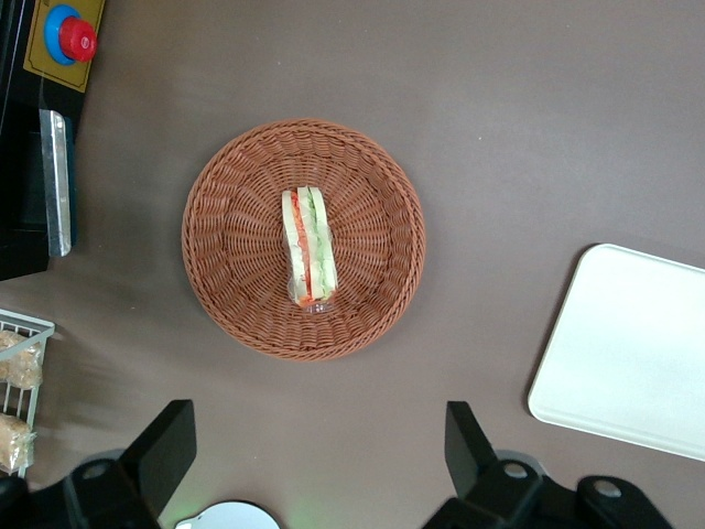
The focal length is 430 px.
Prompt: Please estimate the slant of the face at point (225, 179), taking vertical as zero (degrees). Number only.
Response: 31

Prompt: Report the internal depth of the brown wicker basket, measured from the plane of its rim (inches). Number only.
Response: 1.8

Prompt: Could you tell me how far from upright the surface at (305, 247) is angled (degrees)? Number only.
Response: 64

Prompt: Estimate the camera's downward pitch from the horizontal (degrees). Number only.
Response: 79

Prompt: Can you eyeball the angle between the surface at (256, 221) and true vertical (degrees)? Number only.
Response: 89

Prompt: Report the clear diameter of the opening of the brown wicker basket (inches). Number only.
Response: 10.8

